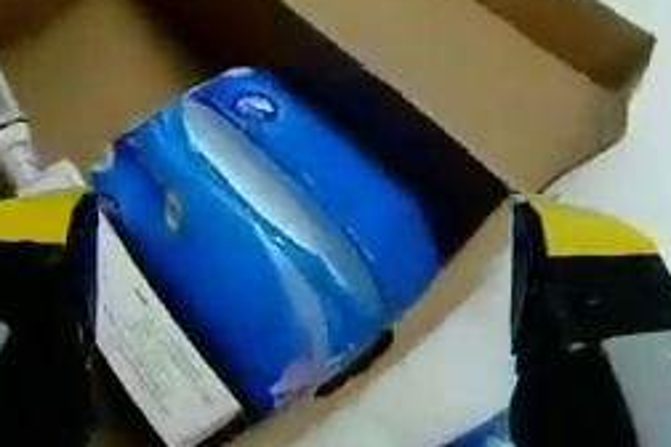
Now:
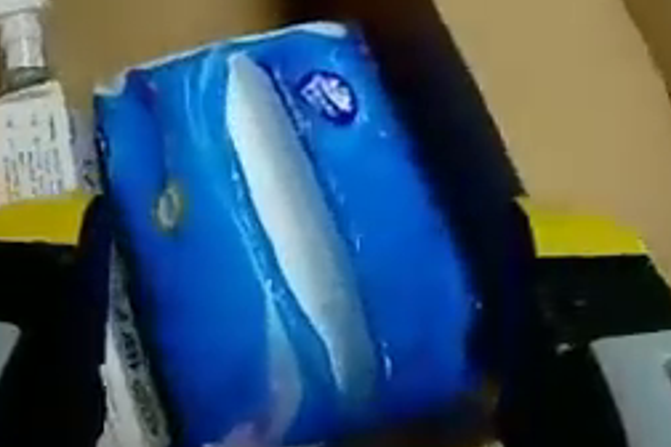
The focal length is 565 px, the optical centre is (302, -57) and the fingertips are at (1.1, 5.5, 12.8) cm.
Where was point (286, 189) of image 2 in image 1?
[250, 169]
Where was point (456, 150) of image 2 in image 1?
[355, 104]
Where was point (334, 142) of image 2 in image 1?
[270, 130]
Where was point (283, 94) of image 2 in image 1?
[224, 113]
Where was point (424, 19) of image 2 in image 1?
[308, 42]
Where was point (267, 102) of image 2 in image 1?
[215, 121]
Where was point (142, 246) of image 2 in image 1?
[159, 250]
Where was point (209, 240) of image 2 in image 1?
[210, 224]
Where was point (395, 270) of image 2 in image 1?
[354, 200]
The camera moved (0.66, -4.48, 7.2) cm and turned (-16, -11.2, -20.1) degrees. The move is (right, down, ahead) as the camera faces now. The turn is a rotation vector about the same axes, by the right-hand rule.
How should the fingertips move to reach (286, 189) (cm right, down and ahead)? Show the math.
Same point in image 1: (250, 169)
Lens distortion: large, but it has little effect on this depth
Corrected for the turn = (250, 169) rotated by (16, 11.2, 20.1) degrees = (316, -8)
Parallax in y = -8 - 189 = -197 px
Pixels from centre = -8 - (-57) = 49 px
Depth = (focal length · move down - pixels from centre · move ahead) / parallax = (565 · (-4.48) - 49 · 7.2) / (-197) = (-2531.2 - 352.8) / (-197) = -2884 / (-197) = 14.6 cm
Right of the camera ≈ -0.4 cm
Down from the camera ≈ 6.8 cm
Offset = (right, down, depth) - fingertips = (-0.4, 6.8, 14.6) - (1.1, 5.5, 12.8) = (-1.5, 1.3, 1.8) cm
Between the fingers? no
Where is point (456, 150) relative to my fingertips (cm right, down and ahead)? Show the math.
Same point in image 1: (355, 104)
Lens distortion: large, but it has little effect on this depth
Corrected for the turn = (355, 104) rotated by (16, 11.2, 20.1) degrees = (432, -26)
Parallax in y = -26 - 150 = -176 px
Pixels from centre = -26 - (-57) = 31 px
Depth = (focal length · move down - pixels from centre · move ahead) / parallax = (565 · (-4.48) - 31 · 7.2) / (-176) = (-2531.2 - 223.2) / (-176) = -2754.4 / (-176) = 15.7 cm
Right of the camera ≈ 4.6 cm
Down from the camera ≈ 6.2 cm
Offset = (right, down, depth) - fingertips = (4.6, 6.2, 15.7) - (1.1, 5.5, 12.8) = (3.5, 0.7, 2.9) cm
Between the fingers? no
